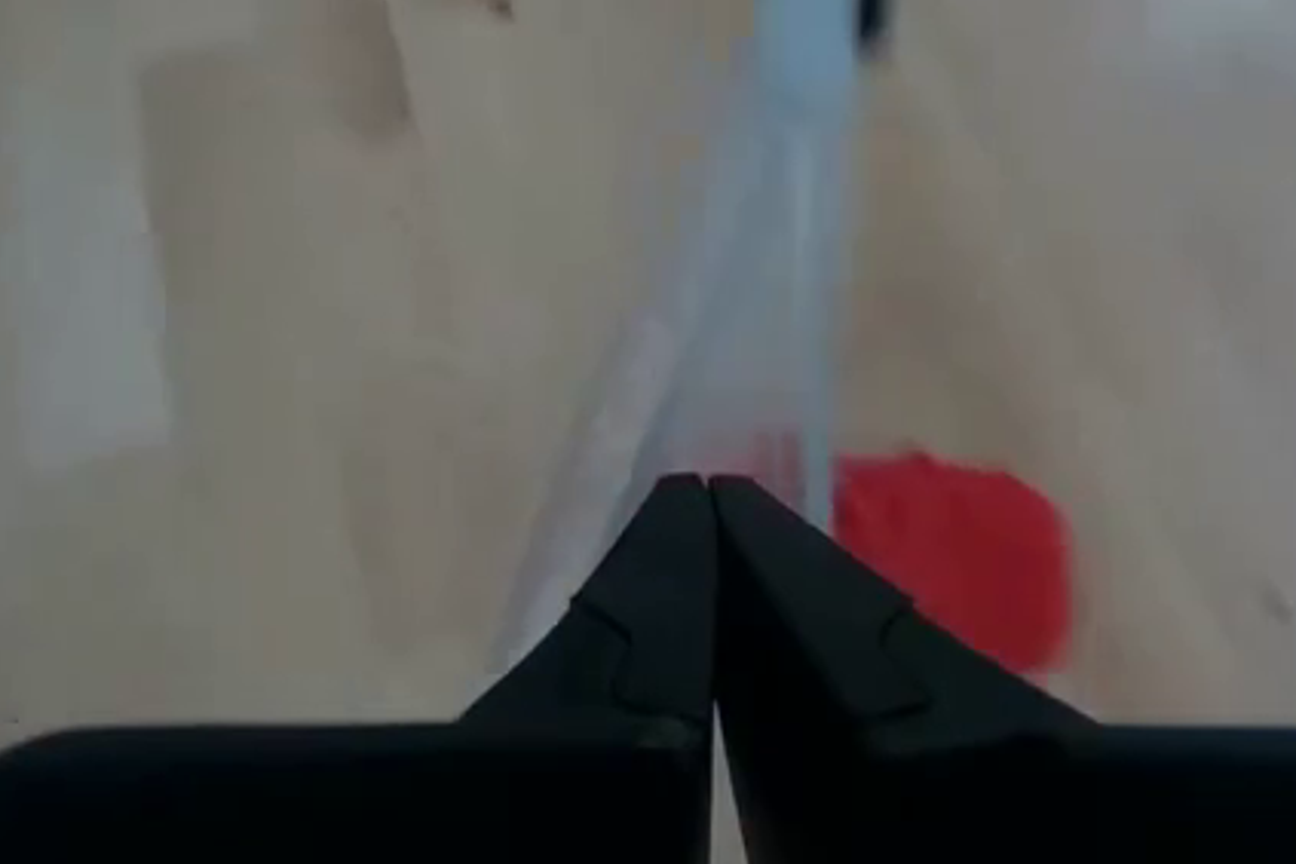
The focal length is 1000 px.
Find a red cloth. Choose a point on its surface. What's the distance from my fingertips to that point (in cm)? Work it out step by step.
Where the fingertips would meet: at (712, 517), depth ~ 10.9 cm
Red cloth: at (957, 531), depth ~ 24.4 cm
Forward = object depth - fingertip depth = 24.4 - 10.9 = 13.5 cm
Right of the fingertips ~ 7.3 cm
Down from the fingertips ~ 2.6 cm
Straight-line distance = sqrt(forward**2 + right**2 + down**2) = sqrt(13.5**2 + 7.3**2 + 2.6**2) = 15.6 cm
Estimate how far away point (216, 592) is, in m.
0.262
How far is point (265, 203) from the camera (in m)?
0.309
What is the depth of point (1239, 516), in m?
0.270
